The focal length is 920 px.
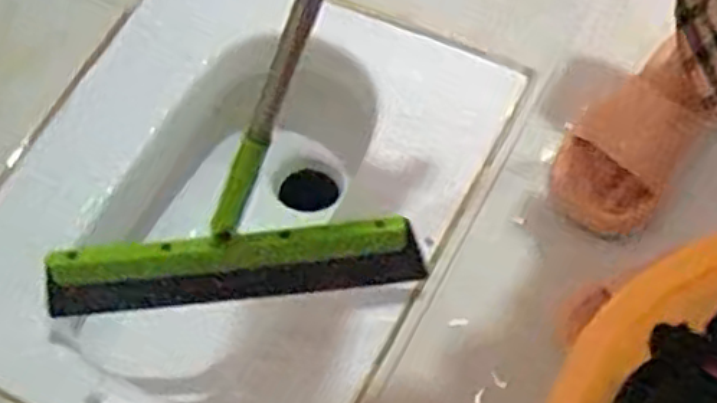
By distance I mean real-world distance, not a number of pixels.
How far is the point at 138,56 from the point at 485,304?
45.0cm

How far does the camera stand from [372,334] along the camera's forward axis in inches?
32.54

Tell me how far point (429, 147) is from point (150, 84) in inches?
12.35

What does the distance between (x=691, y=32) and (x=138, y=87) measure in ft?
1.917

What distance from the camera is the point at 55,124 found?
0.922 metres

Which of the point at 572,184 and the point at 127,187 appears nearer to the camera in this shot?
the point at 572,184

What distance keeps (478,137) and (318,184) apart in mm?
283

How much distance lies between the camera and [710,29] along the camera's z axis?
1.927 feet

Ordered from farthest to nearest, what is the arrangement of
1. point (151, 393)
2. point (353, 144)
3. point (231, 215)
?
point (353, 144)
point (151, 393)
point (231, 215)

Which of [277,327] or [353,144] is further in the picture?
[353,144]

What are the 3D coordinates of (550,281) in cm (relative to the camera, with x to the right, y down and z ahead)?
(17.6, 7.4, 84.6)

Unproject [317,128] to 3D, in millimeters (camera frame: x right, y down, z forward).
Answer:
(-51, -89, 1131)

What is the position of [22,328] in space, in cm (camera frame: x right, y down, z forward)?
(-34.1, 12.9, 91.0)

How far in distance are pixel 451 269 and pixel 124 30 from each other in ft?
1.393

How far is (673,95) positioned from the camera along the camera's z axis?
865 millimetres

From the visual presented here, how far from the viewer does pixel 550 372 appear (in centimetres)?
81.9

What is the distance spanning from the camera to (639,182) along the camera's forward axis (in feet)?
2.716

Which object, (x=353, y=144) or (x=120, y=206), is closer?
(x=120, y=206)

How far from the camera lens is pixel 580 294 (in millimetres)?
840

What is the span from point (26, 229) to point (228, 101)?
10.43 inches

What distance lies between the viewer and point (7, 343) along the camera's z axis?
896 mm

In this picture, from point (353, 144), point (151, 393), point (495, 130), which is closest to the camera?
point (151, 393)

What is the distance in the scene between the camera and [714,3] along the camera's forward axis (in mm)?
569
